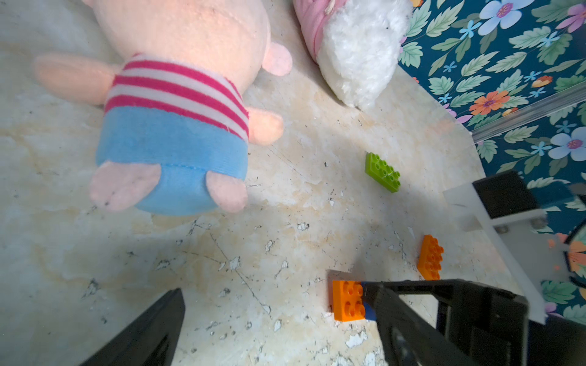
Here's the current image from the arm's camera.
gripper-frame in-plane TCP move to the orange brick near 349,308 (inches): 2 right, 4 down
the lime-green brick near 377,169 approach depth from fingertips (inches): 8
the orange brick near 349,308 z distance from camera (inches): 7
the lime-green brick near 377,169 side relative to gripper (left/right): right
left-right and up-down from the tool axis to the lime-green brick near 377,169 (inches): 5 right, 1 down
